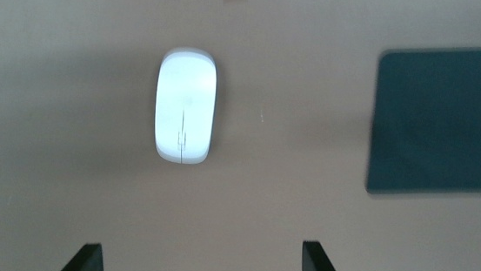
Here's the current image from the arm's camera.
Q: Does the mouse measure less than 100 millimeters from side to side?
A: yes
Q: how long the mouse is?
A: approximately 124 millimeters
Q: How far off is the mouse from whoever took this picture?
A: approximately 341 millimeters
